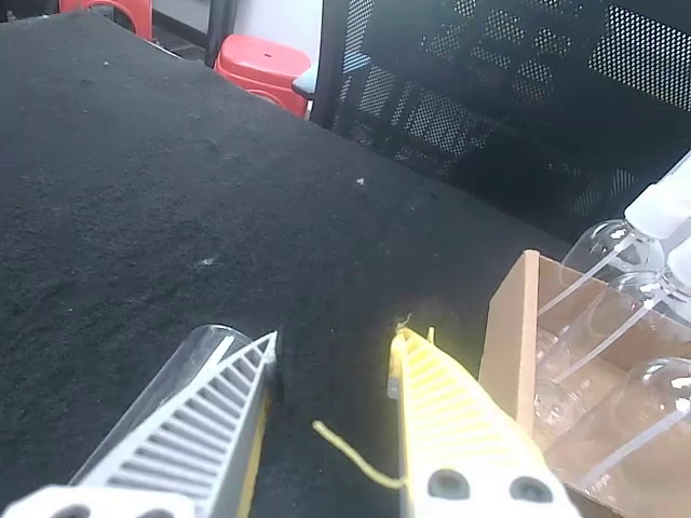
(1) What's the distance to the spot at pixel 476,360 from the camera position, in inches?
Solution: Around 10.8 in.
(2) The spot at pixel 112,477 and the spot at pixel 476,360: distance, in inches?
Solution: Around 9.0 in.
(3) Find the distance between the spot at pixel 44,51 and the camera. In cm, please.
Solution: Around 37.7 cm.
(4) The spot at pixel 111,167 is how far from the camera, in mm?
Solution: Around 301 mm.
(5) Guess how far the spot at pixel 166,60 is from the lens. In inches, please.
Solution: Around 16.7 in.
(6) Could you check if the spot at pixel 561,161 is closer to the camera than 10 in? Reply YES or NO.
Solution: NO.
